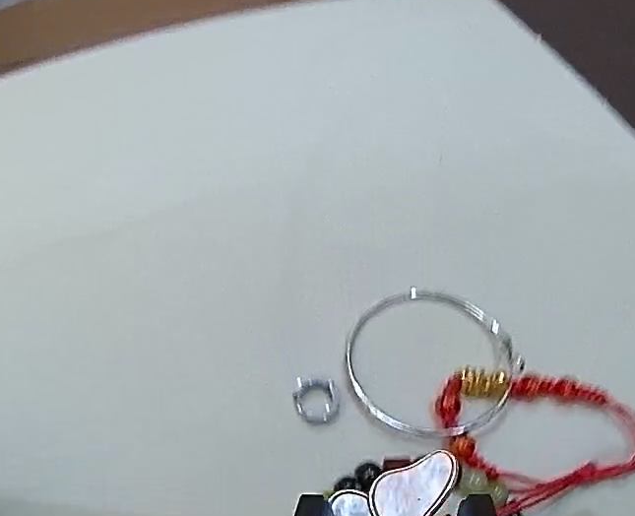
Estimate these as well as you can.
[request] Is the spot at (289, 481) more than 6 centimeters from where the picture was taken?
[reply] Yes.
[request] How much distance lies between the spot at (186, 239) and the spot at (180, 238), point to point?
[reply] About 0.2 centimeters.
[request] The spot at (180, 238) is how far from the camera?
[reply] About 19.5 centimeters.
